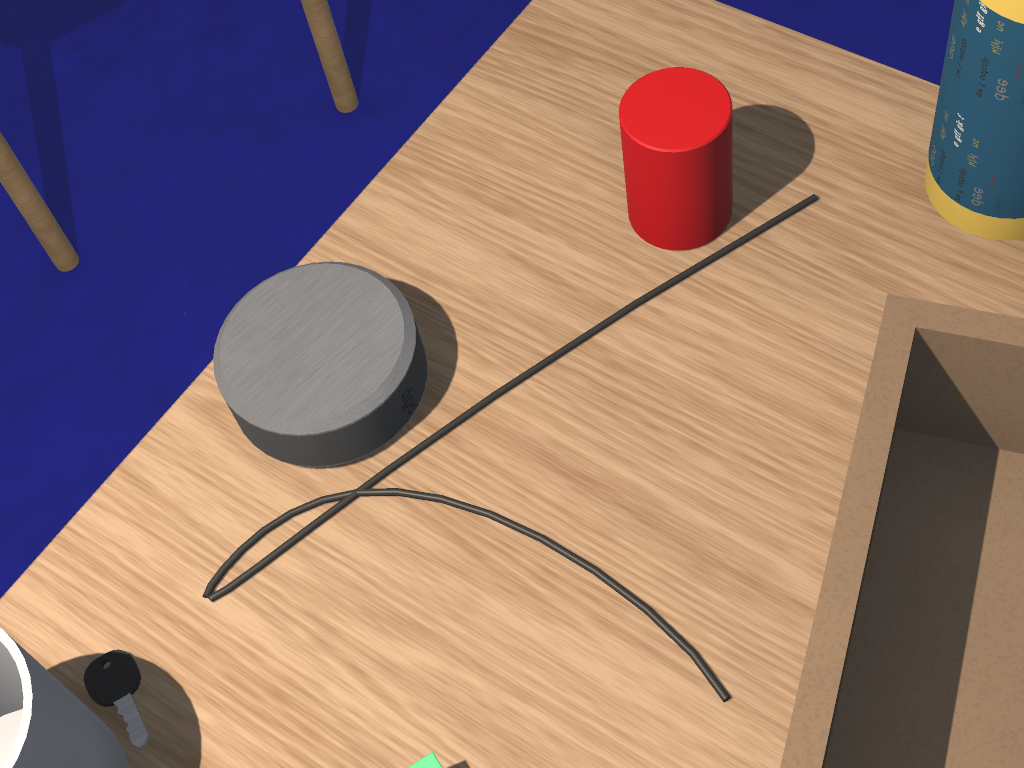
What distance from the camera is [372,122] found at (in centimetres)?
175.2

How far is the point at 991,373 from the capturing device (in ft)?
1.732

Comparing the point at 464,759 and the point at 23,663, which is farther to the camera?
the point at 464,759

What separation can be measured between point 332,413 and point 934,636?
24.3 centimetres

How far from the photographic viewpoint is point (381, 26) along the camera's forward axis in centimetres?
183.5

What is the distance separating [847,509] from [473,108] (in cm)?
30.6

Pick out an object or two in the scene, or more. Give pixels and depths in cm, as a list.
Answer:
- key [118,690]: 56.2 cm

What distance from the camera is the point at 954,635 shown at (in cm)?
53.2

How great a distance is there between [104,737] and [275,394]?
5.74 inches

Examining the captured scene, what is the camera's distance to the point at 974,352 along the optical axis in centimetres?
52.0

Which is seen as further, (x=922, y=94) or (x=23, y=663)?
(x=922, y=94)

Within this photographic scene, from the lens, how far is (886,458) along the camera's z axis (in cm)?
49.3

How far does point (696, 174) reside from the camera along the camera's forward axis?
1.964 ft

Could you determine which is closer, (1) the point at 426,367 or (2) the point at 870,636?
(2) the point at 870,636

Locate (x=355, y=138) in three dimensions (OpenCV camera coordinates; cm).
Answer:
(-18.6, -29.2, 174.1)

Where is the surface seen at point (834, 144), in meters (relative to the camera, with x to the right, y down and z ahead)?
(0.146, -0.108, 0.662)

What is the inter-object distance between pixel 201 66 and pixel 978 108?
1.423 metres

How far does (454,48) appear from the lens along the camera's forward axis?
1799 millimetres
